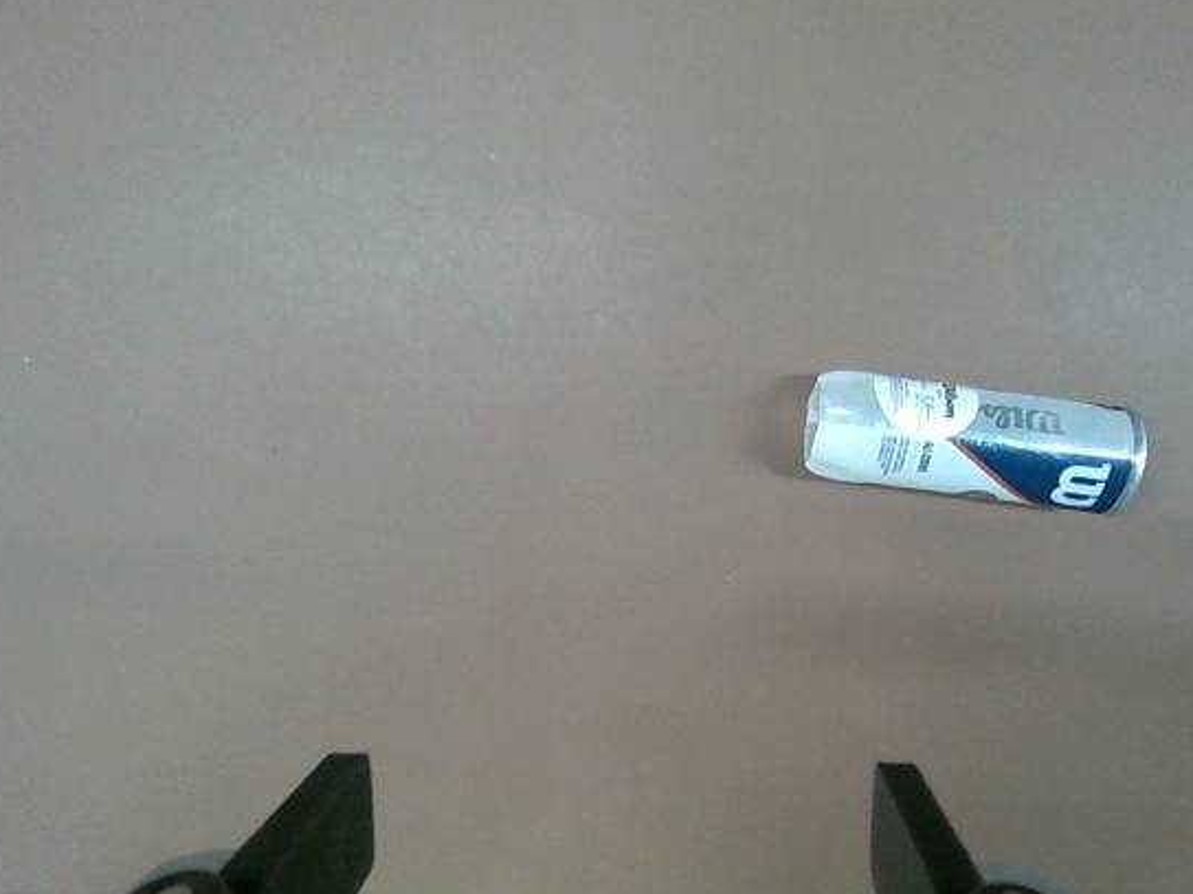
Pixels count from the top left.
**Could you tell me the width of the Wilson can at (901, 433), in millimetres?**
70 millimetres

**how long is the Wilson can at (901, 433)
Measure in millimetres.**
219 millimetres

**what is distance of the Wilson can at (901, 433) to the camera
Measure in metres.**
0.551 metres

